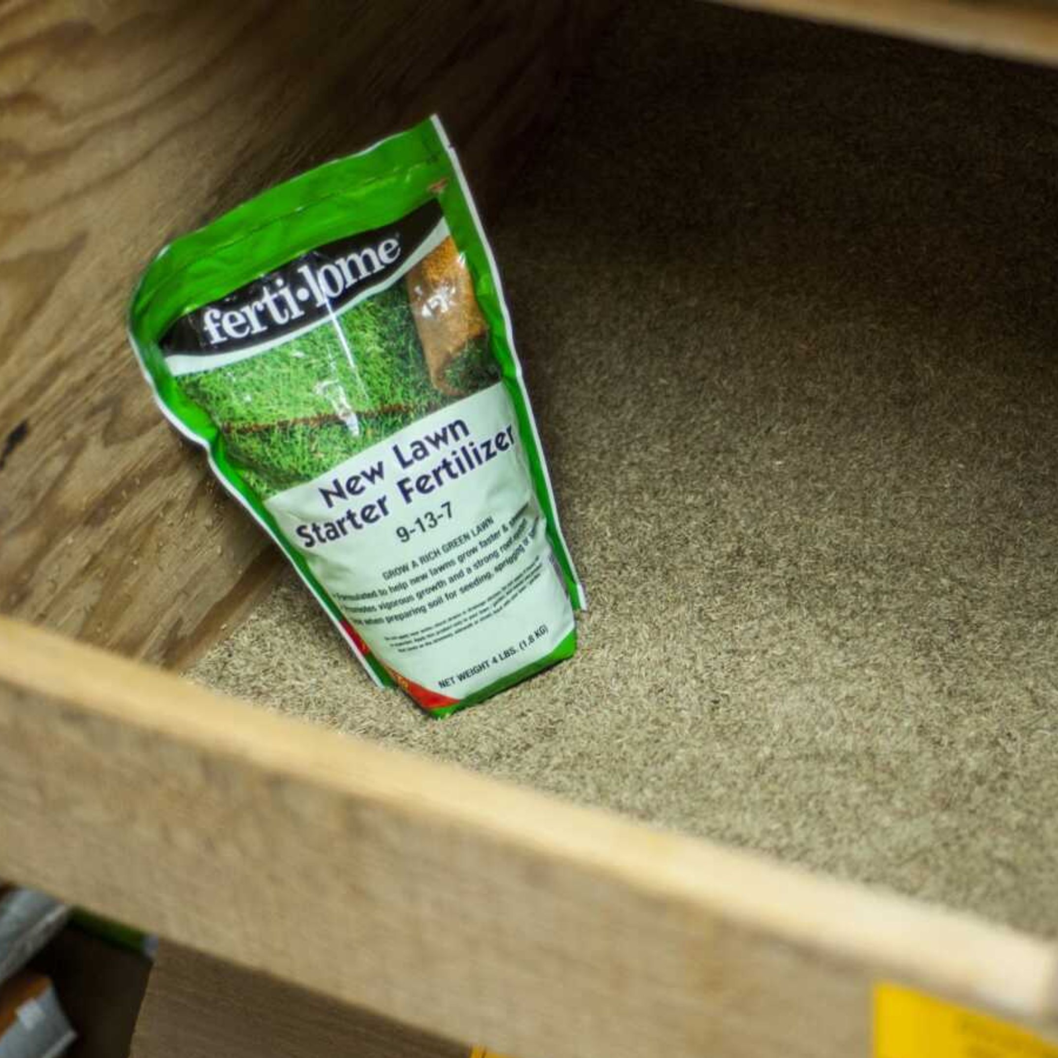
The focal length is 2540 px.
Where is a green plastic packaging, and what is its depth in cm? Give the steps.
Location: (373, 412)
Edge pixels: (272, 192), (497, 689)
Size in the image = sqrt((497 - 272)^2 + (689 - 192)^2) = 546 px
Real size ≈ 28.8 cm
Depth = focal length * real size / size in the image = 2540 * 28.8 / 546 = 134.0 cm
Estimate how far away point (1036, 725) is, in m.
1.344
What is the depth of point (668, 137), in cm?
166.1
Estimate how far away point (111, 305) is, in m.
1.272
